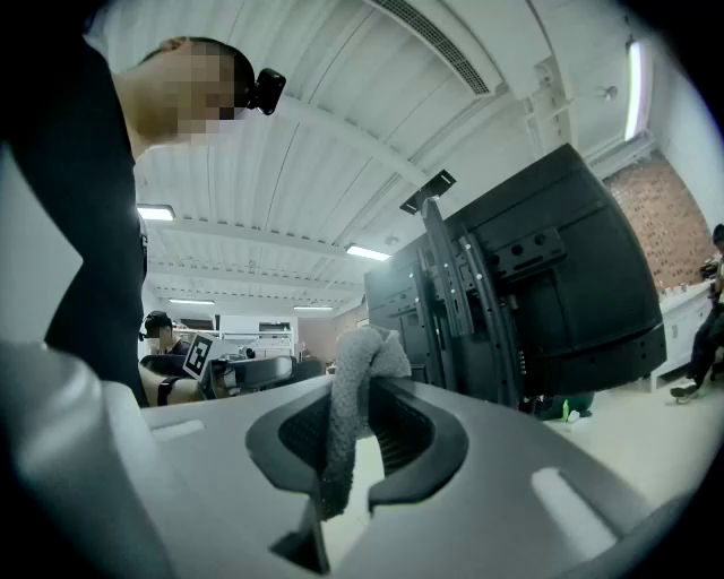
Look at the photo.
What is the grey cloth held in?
The gripper's jaws

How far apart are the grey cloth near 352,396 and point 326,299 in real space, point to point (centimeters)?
516 cm

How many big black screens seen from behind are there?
There is one big black screen seen from behind.

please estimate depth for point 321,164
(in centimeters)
146 cm

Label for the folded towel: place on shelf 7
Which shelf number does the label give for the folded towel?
Shelf 7

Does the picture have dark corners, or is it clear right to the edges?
The corners are dark, with a round fisheye-style border around the view.

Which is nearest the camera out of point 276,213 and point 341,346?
Point 341,346

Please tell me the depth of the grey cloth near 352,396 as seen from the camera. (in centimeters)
8 cm

